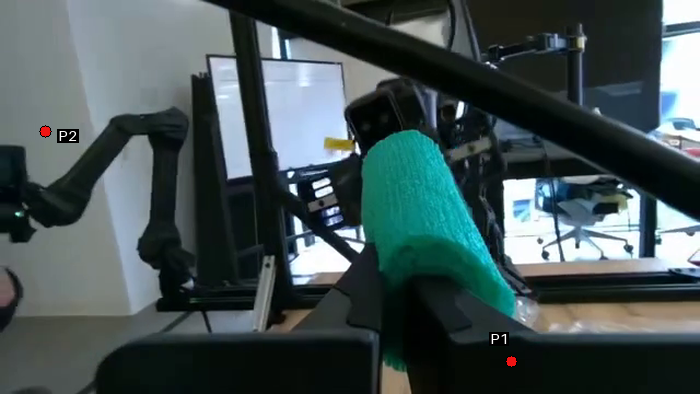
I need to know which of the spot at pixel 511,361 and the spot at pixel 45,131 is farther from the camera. spot at pixel 45,131
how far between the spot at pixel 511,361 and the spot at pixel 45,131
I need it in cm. 275.1
